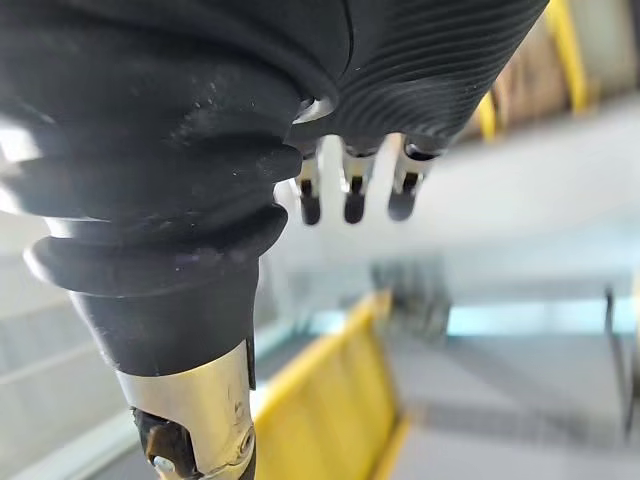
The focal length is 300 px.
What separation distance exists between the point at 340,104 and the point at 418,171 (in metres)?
0.073

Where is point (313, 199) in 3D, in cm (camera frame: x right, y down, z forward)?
(0.0, -2.9, 16.1)

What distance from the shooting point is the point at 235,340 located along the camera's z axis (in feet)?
0.211

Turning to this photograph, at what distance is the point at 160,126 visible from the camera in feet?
0.145

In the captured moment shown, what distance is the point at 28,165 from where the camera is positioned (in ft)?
0.144

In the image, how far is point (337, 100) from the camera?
0.212 feet

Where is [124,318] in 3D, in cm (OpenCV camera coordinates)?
(-3.4, 1.1, 5.4)

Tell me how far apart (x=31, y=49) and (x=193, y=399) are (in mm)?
62

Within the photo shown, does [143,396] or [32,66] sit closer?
[32,66]

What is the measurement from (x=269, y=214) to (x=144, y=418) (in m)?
0.050

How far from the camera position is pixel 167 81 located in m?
0.041

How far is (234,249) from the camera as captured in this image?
57 mm

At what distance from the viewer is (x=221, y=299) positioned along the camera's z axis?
0.059 metres

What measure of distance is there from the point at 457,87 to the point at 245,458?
103mm

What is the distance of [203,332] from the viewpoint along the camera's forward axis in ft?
0.194

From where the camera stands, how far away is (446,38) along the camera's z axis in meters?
0.056

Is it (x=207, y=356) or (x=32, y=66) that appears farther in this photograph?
(x=207, y=356)

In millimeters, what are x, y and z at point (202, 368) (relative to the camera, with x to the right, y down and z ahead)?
(-22, 23, 61)

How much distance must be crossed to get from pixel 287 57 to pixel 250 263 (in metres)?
0.037

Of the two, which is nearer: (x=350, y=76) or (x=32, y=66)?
(x=32, y=66)

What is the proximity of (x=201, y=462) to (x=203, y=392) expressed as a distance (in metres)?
0.018
